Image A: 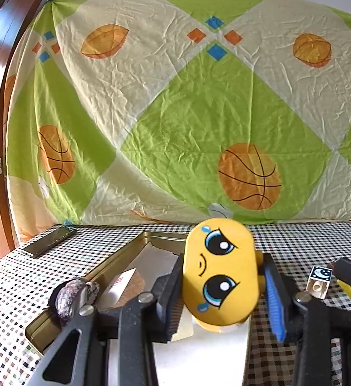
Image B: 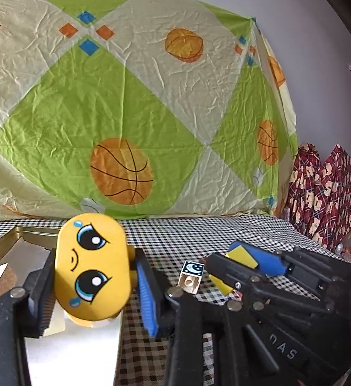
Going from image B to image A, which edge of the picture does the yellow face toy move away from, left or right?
left
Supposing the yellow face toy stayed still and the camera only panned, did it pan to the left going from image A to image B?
no
